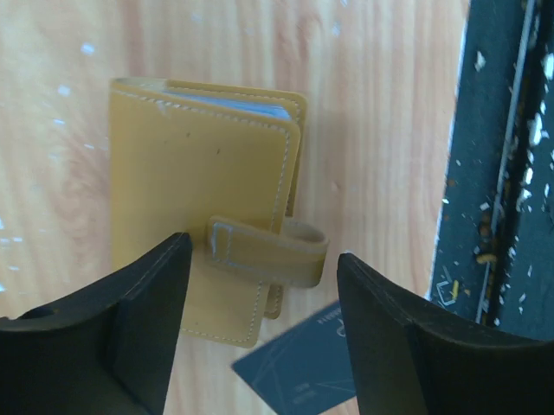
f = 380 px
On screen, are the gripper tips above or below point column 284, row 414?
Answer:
above
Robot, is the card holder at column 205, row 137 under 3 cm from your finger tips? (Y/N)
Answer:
N
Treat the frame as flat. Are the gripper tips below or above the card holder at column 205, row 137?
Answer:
below
